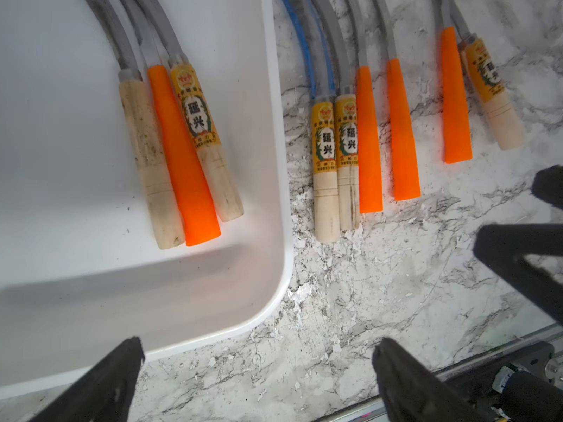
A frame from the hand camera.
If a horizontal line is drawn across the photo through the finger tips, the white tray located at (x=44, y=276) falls above it.
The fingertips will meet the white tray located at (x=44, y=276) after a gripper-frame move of 170 mm left, 41 mm down and 89 mm forward.
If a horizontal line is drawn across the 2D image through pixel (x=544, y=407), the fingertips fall above it.
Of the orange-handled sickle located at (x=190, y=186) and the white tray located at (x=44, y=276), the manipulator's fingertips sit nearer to the orange-handled sickle.
